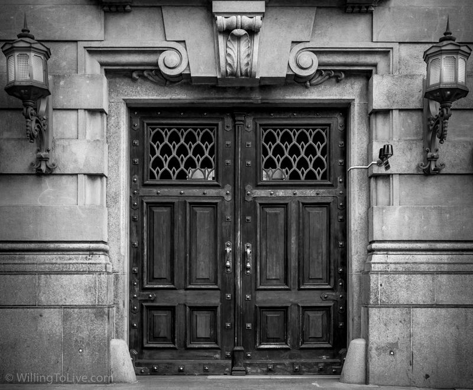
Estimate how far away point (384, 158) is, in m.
8.375
